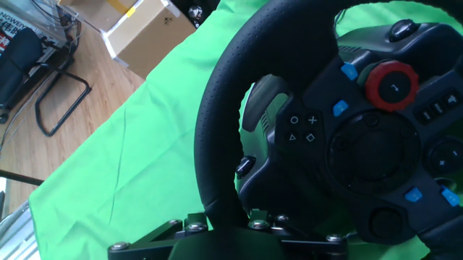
With the gripper opened to 0.8 inches, will the red knob fit between the fingers? (yes/no)
Answer: no
Please estimate how far the steering wheel near (x=283, y=46) lies from the red knob near (x=391, y=83).
Answer: Best guess: 3.2 inches.
i need the depth for the red knob
Answer: Somewhere near 9.2 inches.
